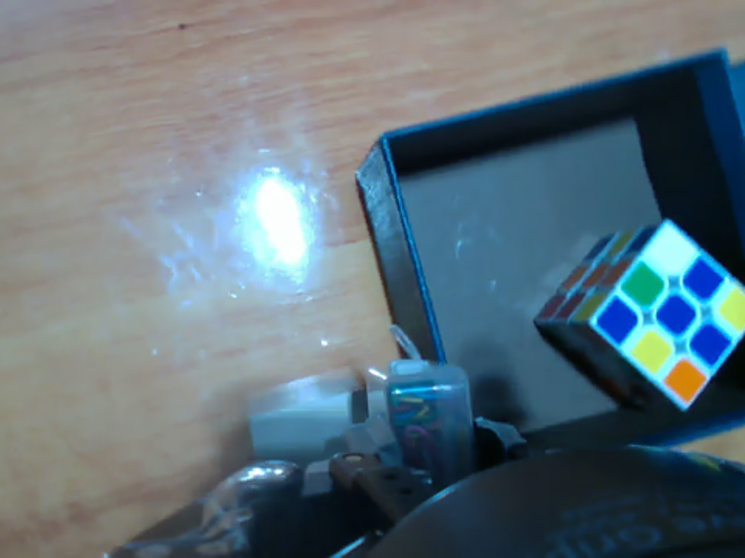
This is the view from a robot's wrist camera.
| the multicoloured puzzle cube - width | 74 mm. |
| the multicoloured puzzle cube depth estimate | 290 mm. |
